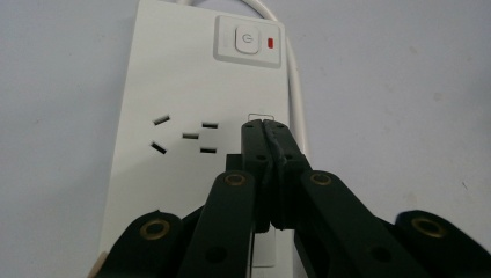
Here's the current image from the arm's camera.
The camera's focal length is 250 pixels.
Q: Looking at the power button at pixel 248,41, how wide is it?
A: 13 mm.
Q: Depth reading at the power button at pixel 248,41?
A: 137 mm.
